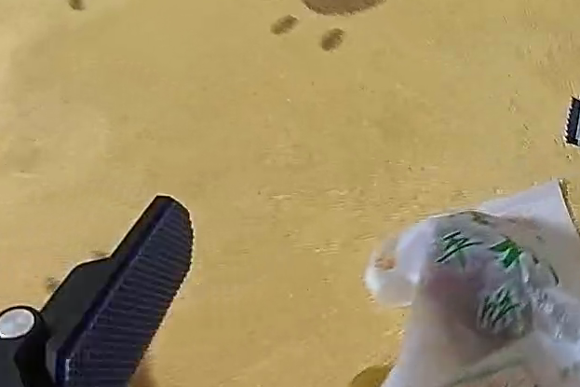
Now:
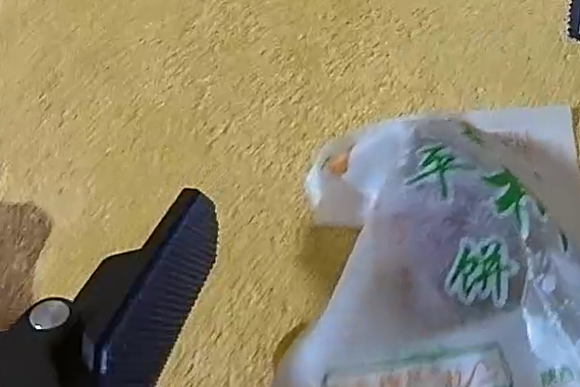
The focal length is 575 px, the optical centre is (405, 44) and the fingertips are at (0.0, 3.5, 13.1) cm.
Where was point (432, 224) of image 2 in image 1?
[459, 285]
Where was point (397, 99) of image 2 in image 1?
[433, 203]
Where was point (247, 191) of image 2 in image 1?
[320, 280]
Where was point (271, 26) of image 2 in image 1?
[330, 151]
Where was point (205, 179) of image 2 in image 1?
[286, 272]
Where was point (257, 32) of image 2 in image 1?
[319, 156]
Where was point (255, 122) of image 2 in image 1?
[323, 227]
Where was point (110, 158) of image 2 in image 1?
[209, 258]
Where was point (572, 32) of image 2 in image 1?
[569, 138]
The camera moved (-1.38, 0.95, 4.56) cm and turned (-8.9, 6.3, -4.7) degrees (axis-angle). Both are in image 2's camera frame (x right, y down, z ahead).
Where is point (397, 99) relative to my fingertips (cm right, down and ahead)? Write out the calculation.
Match in image 1: (433, 203)
Lens distortion: small
Corrected for the turn = (433, 203) rotated by (8.9, -6.3, 4.7) degrees = (361, 109)
Shift in x = 361 - 397 = -36 px
Pixels from centre = 361 - 405 = -44 px
Depth = (focal length × move right - pixels from centre × move ahead) / shift = (575 × (-1.38) - (-44) × 4.56) / (-36) = (-793.5 - (-200.64)) / (-36) = -592.86 / (-36) = 16.5 cm
Right of the camera = (x - centre x) × depth / focal length = (397 - 405) × 16.5 / 575 = -0.2 cm
Down from the camera = (y - centre y) × depth / focal length = (99 - 44) × 16.5 / 575 = 1.6 cm
From the fingertips = (right, down, depth) - fingertips = (-0.2, 1.6, 16.5) - (0.0, 3.5, 13.1) = (-0.2, -1.9, 3.4) cm
Would the fingertips close on that exact spot? no
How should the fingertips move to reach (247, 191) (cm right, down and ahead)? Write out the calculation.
Match in image 1: (320, 280)
Lens distortion: too large to triangulate
Depth by eye ≈ 14.4 cm
Right of the camera ≈ -4.2 cm
Down from the camera ≈ 3.9 cm
From the fingertips = (right, down, depth) - fingertips = (-4.2, 3.9, 14.4) - (0.0, 3.5, 13.1) = (-4.2, 0.4, 1.3) cm
Would the fingertips close on that exact spot? maybe
